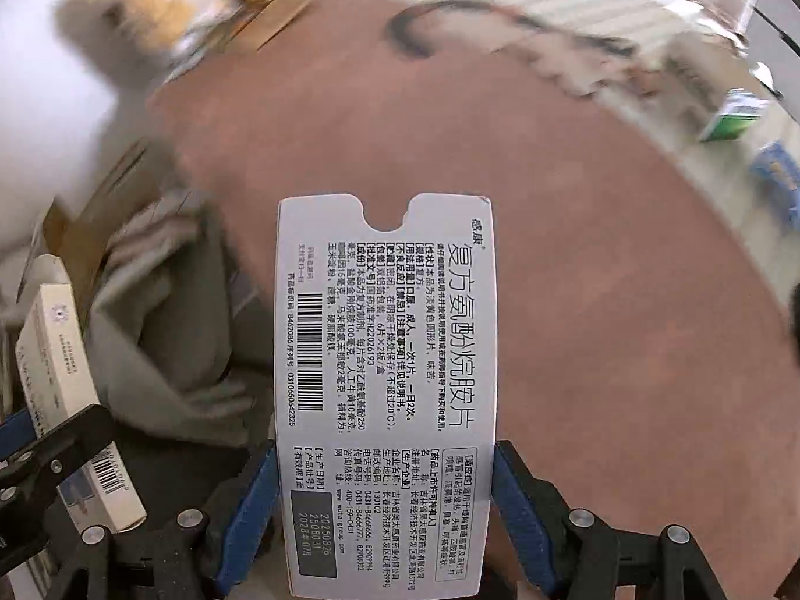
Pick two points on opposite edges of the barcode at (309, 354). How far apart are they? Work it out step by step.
True size ≈ 3.7 cm
Edge pixels: (309, 293), (310, 410)
Size in the image = √((310 − 309)² + (410 − 293)²) = 117 px
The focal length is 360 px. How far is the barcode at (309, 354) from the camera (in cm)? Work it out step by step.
Distance = focal length × true size / size in the image = 360 × 3.7 / 117 = 11.4 cm
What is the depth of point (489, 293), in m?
0.12
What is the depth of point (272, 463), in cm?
10.7
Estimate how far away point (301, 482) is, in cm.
11.0
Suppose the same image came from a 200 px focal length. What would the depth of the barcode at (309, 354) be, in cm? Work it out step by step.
Distance = focal length × true size / size in the image = 200 × 3.7 / 117 = 6.3 cm
